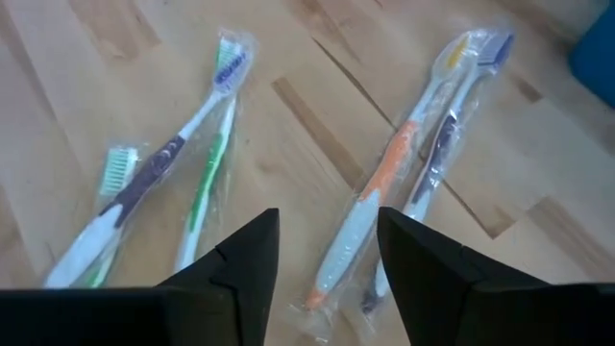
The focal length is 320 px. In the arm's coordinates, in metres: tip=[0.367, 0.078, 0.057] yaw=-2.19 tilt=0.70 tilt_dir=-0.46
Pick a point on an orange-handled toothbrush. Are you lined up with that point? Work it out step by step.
Orange-handled toothbrush: pixel (370, 216)
Going straight down, the gripper lands at: (341, 244)
Error right in the image ~ 0.017 m
Error up in the image ~ 0.014 m
Image right, in the arm's axes = (cos(yaw), sin(yaw)) = (cos(-2.19), sin(-2.19)) = (-0.580, -0.814)
Image up, in the arm's axes = (-sin(yaw), cos(yaw)) = (0.814, -0.580)
Move = error right * image right + error up * image up = 0.017 * (-0.580, -0.814) + 0.014 * (0.814, -0.580) = (0.002, -0.022) m
Target = tip + move = (0.367, 0.078) + (0.002, -0.022) = (0.369, 0.056) m
Distance to move = sqrt(0.002**2 + (-0.022)**2) = 0.022 m
Lined up (within 0.02 m)? 0.022 >= 0.02, so no
